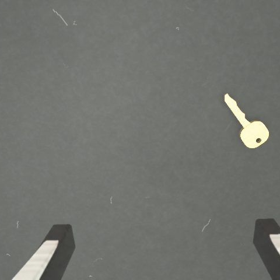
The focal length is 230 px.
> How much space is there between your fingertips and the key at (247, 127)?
approx. 0.100 metres
